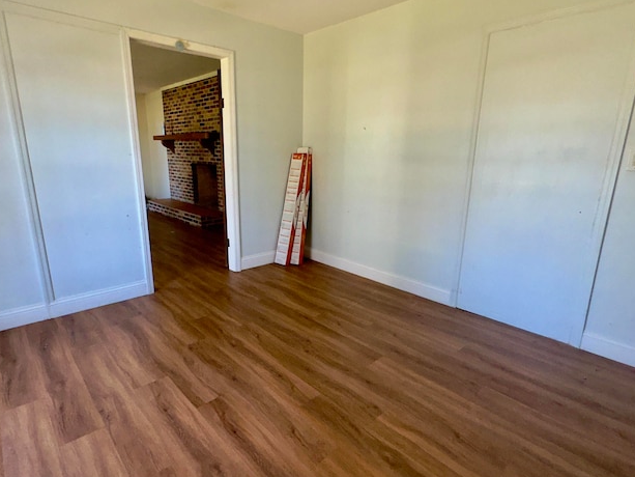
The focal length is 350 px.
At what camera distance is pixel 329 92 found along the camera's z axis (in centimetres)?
358

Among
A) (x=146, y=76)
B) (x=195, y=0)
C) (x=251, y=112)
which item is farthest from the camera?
(x=146, y=76)

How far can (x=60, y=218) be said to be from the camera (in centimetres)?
258

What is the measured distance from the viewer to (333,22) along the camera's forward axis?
3336 mm

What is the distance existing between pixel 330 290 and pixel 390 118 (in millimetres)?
1650

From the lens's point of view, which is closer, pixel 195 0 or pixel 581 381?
pixel 581 381

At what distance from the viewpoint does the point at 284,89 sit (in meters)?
3.69

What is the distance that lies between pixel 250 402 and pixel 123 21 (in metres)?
2.81

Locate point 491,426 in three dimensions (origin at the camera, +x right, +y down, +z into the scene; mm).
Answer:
(825, 891, 1659)

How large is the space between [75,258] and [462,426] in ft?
9.38

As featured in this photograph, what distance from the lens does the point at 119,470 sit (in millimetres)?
1400

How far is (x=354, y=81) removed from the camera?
3341 millimetres

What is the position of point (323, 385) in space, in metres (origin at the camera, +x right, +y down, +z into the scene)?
(0.03, 0.81, 1.93)

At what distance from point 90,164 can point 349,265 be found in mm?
2503

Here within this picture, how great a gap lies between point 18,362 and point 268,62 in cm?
317

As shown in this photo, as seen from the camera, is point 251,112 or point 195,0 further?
point 251,112

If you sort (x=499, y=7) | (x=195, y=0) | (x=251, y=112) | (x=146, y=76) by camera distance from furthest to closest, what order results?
(x=146, y=76), (x=251, y=112), (x=195, y=0), (x=499, y=7)

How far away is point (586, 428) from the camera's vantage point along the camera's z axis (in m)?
1.66

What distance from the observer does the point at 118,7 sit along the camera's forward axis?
256 centimetres

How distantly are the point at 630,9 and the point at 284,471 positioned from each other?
2.91 metres

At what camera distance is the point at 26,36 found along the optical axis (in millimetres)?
2270

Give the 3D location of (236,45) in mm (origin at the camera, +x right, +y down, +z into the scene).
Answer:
(-755, -1803, 3254)

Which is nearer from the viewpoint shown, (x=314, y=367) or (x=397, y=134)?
(x=314, y=367)
